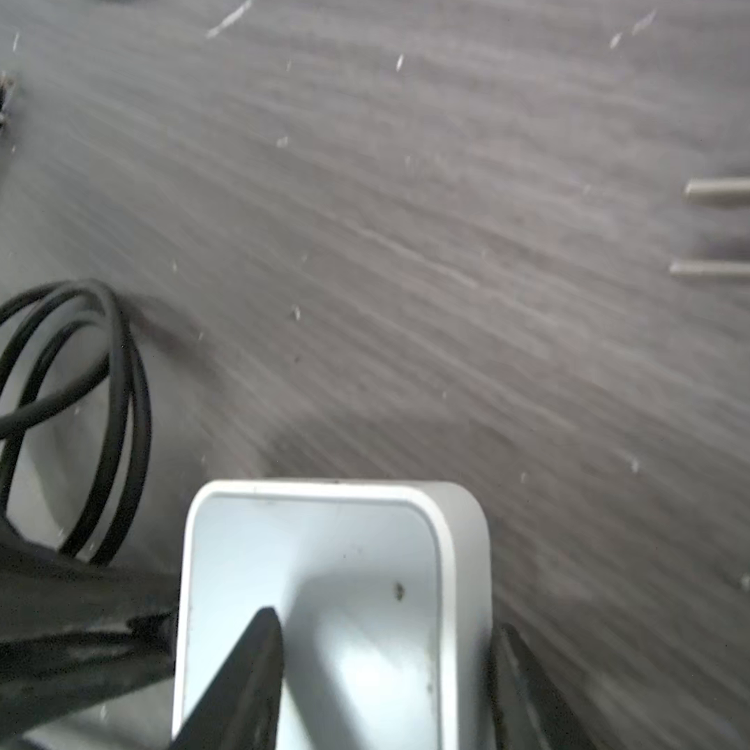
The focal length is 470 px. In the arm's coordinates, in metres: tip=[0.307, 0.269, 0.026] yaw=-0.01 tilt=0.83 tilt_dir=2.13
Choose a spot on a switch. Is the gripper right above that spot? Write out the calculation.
Switch: at (334, 538)
Spot straight below the gripper: (390, 649)
Offset right in the picture ≈ -0.006 m
Offset up in the picture ≈ 0.021 m
Picture right, in the arm's axes = (cos(yaw), sin(yaw)) = (cos(-0.01), sin(-0.01)) = (1.000, -0.010)
Picture up, in the arm's axes = (-sin(yaw), cos(yaw)) = (0.010, 1.000)
Move = offset right × picture right + offset up × picture up = -0.006 × (1.000, -0.010) + 0.021 × (0.010, 1.000) = (-0.006, 0.021) m
Target = tip + move = (0.307, 0.269) + (-0.006, 0.021) = (0.301, 0.290) m
Length of the move = √((-0.006)² + 0.021²) = 0.022 m
Lined up (within 0.02 m)? 0.022 ≥ 0.02, so no
